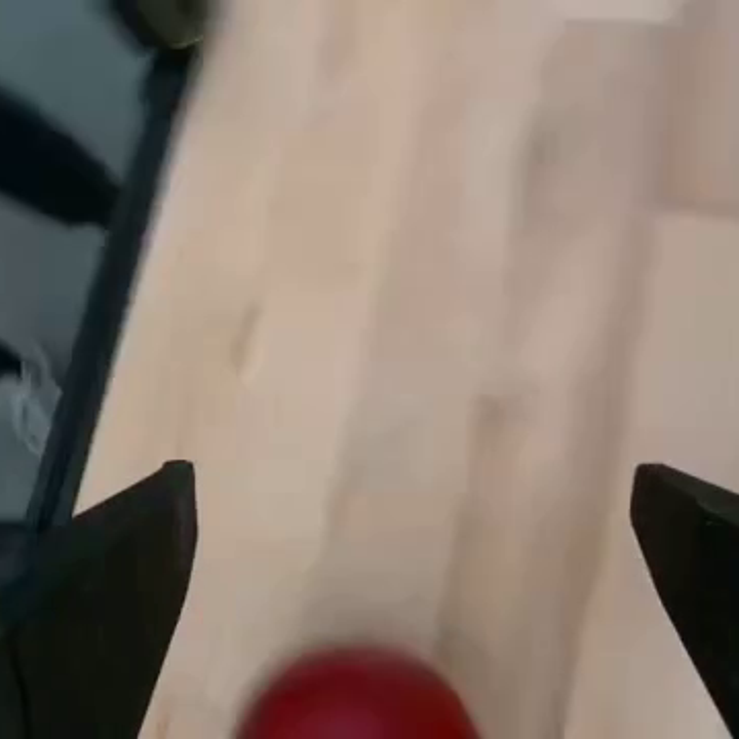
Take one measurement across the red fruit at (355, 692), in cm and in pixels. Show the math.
True size ≈ 6.6 cm
Endpoints: (261, 692), (454, 692)
Size in pixels = 454 − 261 = 193 px
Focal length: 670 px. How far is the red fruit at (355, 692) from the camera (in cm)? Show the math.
Depth = focal length × true size ÷ size in pixels = 670 × 6.6 ÷ 193 = 22.9 cm
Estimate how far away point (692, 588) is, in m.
0.091
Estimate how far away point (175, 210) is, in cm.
27.9
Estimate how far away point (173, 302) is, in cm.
27.3
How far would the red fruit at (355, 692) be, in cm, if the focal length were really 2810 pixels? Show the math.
Depth = focal length × true size ÷ size in pixels = 2810 × 6.6 ÷ 193 = 96.1 cm
